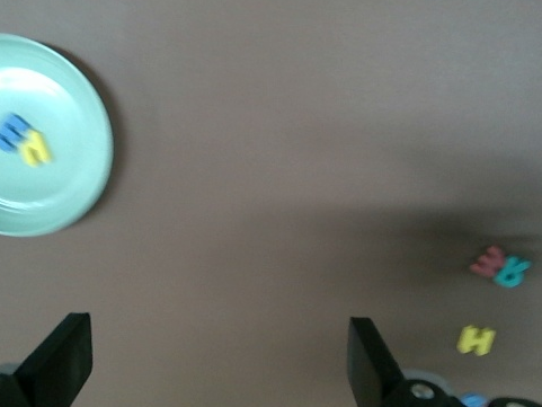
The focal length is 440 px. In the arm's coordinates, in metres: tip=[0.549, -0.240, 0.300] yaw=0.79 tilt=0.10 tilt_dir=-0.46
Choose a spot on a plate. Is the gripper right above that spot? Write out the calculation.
Plate: pixel (8, 131)
Going straight down, the gripper lands at: (228, 178)
Error right in the image: about -0.222 m
Error up in the image: about 0.057 m
Image right, in the arm's axes = (cos(yaw), sin(yaw)) = (cos(0.79), sin(0.79)) = (0.704, 0.710)
Image up, in the arm's axes = (-sin(yaw), cos(yaw)) = (-0.710, 0.704)
Move = error right * image right + error up * image up = -0.222 * (0.704, 0.710) + 0.057 * (-0.710, 0.704) = (-0.197, -0.117) m
Goal = tip + move = (0.549, -0.240) + (-0.197, -0.117) = (0.352, -0.357) m
Length of the move = sqrt((-0.197)^2 + (-0.117)^2) = 0.229 m
Lined up (within 0.02 m)? 0.229 >= 0.02, so no
